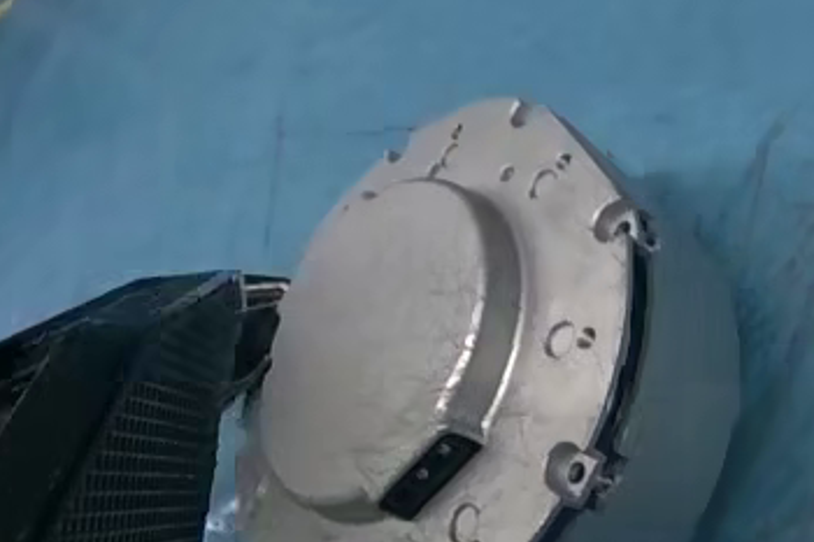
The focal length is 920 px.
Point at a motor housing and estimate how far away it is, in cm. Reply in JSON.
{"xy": [645, 429], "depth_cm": 13.9}
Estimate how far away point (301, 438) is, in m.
0.165
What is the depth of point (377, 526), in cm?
15.2
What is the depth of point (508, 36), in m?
0.261
